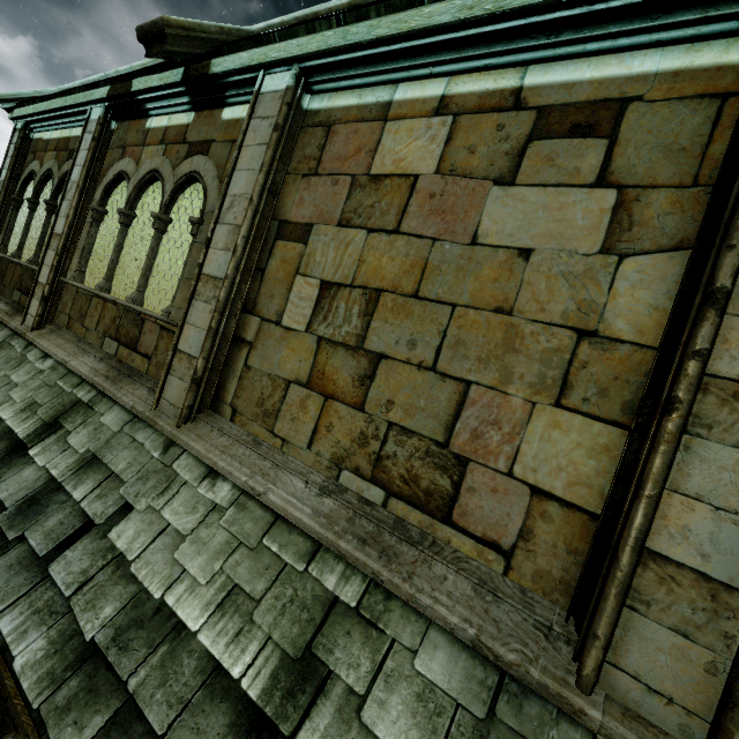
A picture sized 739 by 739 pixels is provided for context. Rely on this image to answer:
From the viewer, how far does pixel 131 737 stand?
2.06 metres

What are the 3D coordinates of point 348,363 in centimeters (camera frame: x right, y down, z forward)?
(-18, -5, 310)

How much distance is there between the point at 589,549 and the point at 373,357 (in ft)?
6.15

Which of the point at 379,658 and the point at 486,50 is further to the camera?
the point at 486,50

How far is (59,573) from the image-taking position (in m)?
2.86

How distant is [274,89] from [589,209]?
3.44 m

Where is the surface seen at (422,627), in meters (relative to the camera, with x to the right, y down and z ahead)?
(0.31, 1.53, 2.18)

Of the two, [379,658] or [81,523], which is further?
[81,523]

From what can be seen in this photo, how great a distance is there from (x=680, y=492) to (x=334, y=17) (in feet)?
14.9

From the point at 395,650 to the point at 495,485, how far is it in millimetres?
1135

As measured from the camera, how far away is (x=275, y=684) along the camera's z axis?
215cm

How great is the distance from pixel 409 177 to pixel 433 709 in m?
3.58

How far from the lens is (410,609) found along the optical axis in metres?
2.26

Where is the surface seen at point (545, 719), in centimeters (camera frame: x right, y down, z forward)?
(87, 173, 182)

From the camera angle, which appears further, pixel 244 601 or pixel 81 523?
pixel 81 523

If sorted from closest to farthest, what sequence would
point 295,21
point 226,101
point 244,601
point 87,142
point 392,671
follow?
point 392,671 < point 244,601 < point 226,101 < point 295,21 < point 87,142

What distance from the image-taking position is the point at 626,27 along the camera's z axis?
234cm

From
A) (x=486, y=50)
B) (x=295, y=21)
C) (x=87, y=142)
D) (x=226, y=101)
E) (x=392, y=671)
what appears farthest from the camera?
(x=87, y=142)

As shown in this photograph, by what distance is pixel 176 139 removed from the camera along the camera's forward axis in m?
5.03

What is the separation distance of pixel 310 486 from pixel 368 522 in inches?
23.4

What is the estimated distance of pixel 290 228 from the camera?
3.68m

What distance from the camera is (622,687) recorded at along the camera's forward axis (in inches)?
71.8

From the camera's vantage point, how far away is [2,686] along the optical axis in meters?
2.88
